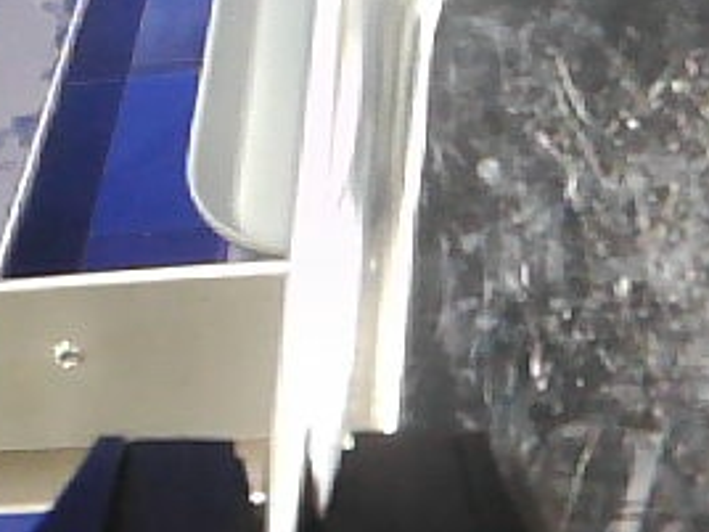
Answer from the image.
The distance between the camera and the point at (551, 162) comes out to 18.5cm.
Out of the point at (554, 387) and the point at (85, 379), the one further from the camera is the point at (85, 379).
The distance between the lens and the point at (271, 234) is 34.1cm.
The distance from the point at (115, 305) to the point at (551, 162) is 17.1cm.
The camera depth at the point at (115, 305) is 33.0cm.
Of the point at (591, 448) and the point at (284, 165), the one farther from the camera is the point at (284, 165).
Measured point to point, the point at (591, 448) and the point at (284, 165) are 19.8cm apart.
